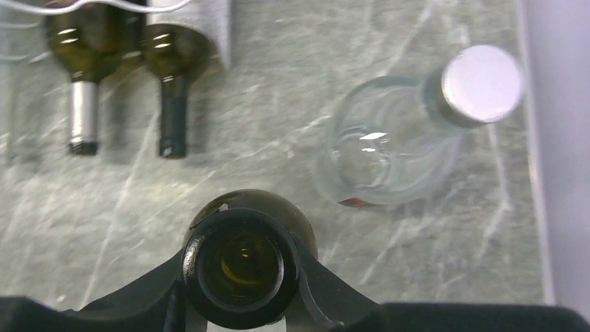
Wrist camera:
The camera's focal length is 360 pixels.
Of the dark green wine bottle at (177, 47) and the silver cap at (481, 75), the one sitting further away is the dark green wine bottle.
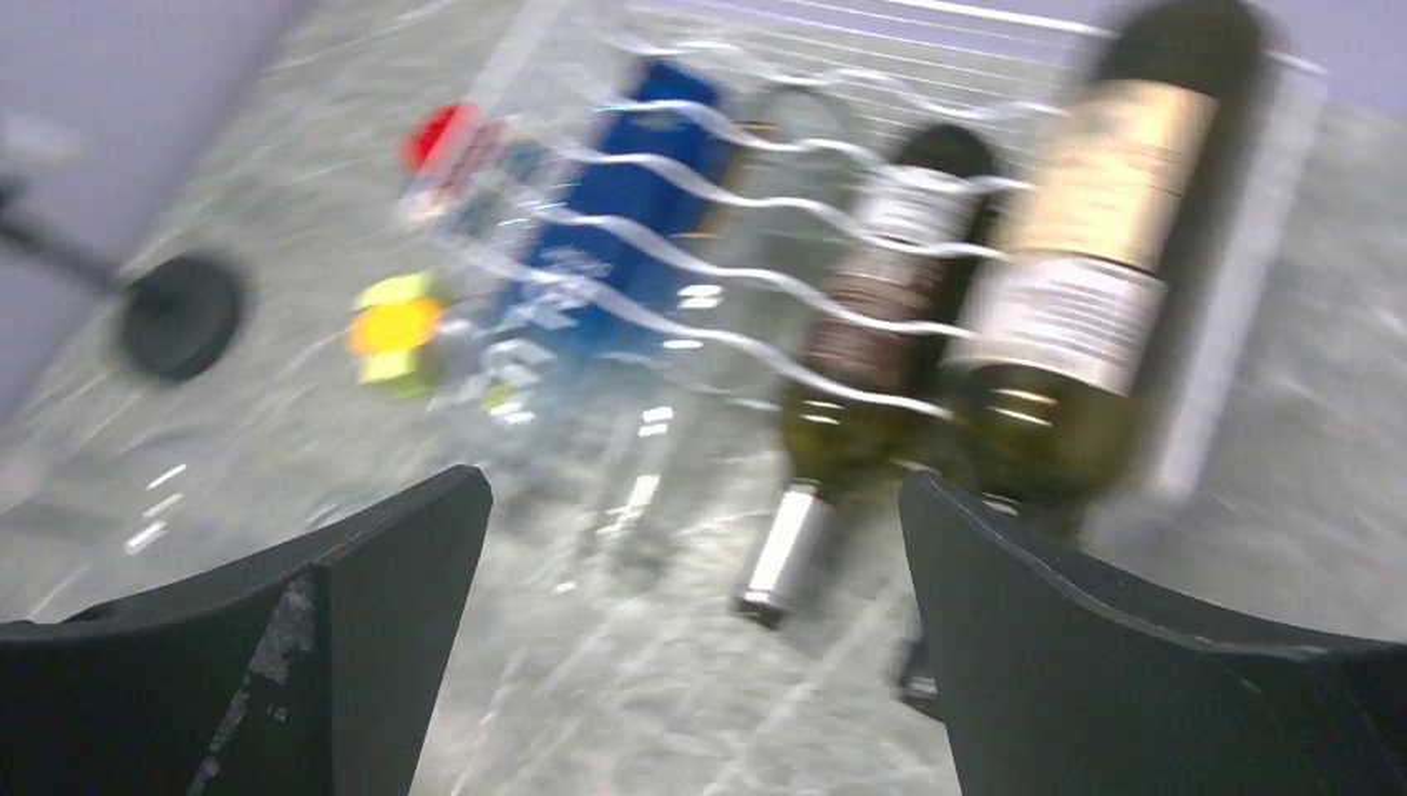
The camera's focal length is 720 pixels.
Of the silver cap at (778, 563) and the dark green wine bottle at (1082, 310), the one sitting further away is the silver cap.
